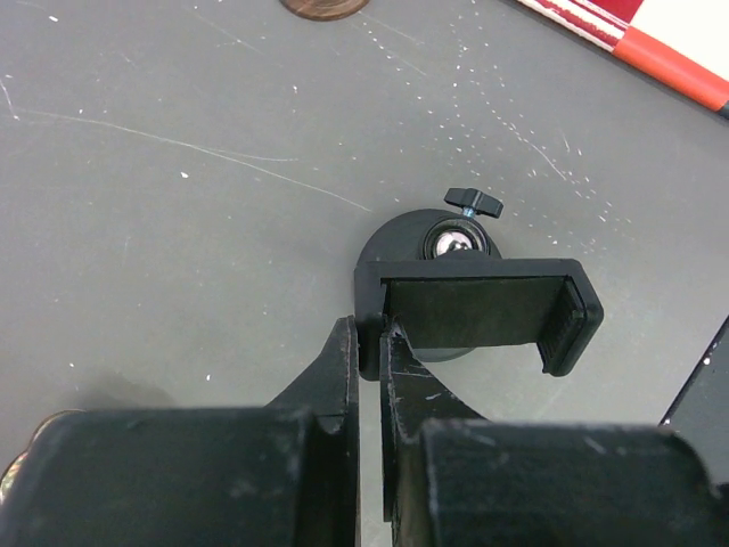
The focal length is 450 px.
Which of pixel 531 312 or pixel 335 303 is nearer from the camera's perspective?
pixel 531 312

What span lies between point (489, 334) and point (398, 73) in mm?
280

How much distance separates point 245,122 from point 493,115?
0.199m

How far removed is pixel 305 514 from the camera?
0.041 m

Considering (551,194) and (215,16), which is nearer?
(551,194)

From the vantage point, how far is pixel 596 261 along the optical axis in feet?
1.098

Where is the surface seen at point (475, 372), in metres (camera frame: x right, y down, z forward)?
(0.077, 0.072, 0.326)

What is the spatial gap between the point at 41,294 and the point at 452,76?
368mm

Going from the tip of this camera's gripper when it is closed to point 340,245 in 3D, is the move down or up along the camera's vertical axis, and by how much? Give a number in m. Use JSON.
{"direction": "up", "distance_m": 0.041}

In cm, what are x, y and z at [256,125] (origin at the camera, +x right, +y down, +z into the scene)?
(-9.1, -11.9, 35.7)

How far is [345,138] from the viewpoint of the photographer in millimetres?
354

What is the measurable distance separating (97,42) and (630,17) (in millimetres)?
440

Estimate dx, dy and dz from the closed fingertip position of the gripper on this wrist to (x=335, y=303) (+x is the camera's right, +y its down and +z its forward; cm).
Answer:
(-2.7, 0.3, 18.7)

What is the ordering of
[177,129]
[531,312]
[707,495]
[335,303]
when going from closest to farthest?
1. [707,495]
2. [531,312]
3. [335,303]
4. [177,129]

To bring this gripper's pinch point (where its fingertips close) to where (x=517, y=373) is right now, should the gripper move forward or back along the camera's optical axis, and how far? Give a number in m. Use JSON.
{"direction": "forward", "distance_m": 0.176}

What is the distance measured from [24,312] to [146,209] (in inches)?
4.84

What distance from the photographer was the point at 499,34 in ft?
1.187

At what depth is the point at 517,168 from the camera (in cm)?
34.6

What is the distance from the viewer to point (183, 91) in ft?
1.192

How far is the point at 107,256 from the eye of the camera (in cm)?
34.6

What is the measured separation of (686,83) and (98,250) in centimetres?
47.8

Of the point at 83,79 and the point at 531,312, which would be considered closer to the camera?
the point at 531,312

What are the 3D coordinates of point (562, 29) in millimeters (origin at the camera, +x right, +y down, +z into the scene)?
(157, -201, 361)

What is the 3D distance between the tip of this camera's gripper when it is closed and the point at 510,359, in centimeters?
20.9

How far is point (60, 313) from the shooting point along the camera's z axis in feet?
1.119

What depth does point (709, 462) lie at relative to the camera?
309mm

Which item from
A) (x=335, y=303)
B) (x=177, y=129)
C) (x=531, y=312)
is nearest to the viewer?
(x=531, y=312)
